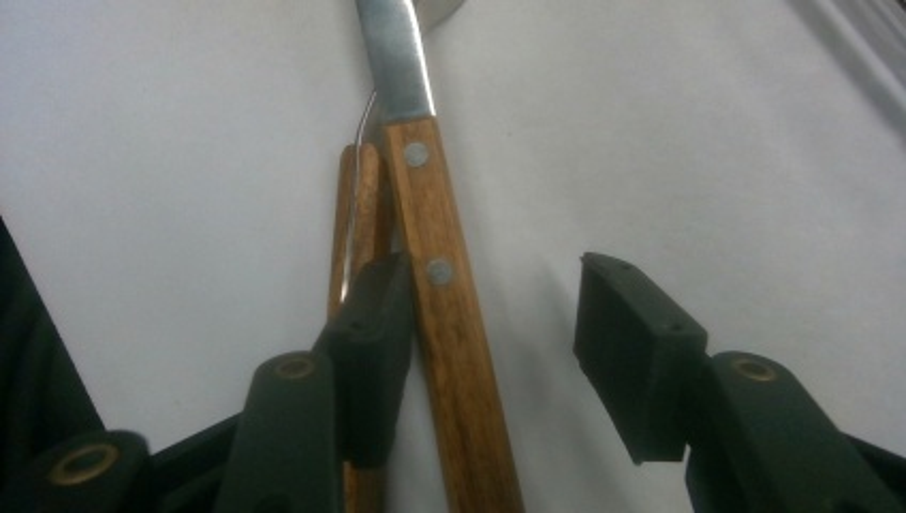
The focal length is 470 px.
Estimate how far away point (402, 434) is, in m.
0.11
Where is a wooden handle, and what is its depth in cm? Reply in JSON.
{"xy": [471, 426], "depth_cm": 8.3}
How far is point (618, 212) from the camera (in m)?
0.12
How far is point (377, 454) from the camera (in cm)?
7.0
